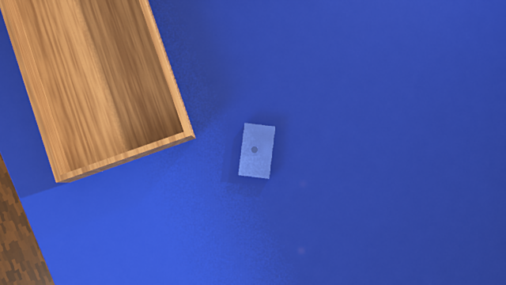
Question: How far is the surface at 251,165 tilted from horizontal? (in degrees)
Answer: 0°.

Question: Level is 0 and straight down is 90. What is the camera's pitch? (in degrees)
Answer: 86°.

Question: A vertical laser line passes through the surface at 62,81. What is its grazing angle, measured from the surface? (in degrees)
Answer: 90°.

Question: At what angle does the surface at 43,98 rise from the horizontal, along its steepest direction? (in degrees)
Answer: 89°.

